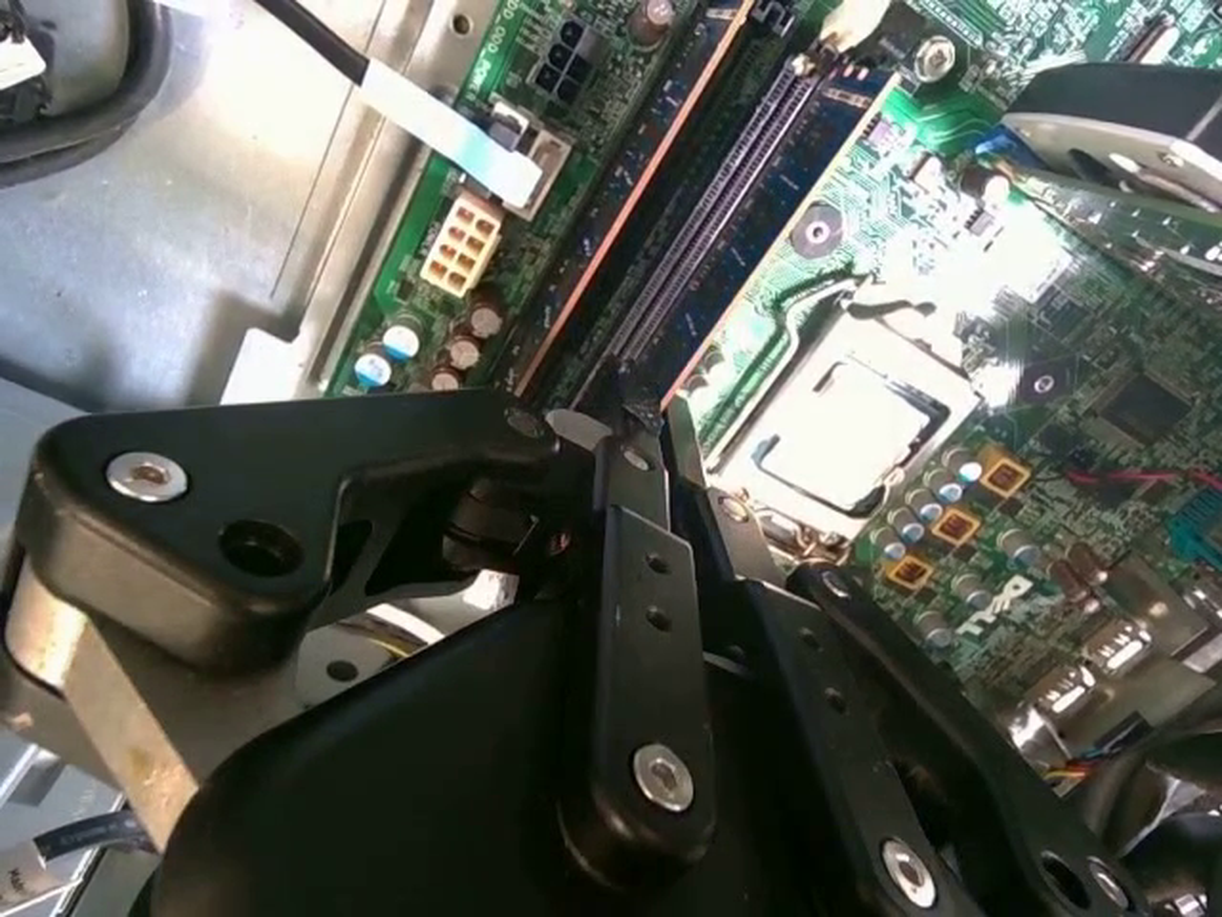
A speaker who always confuses left and right asks for 'the left one' of the square metal processor socket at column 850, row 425 and the white strip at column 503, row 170 in this picture. Which do they actually want, the white strip or the square metal processor socket?
A: the square metal processor socket
B: the white strip

A

Relative to the square metal processor socket, is steering to the right a move away from or toward it?
A: away from
B: toward

B

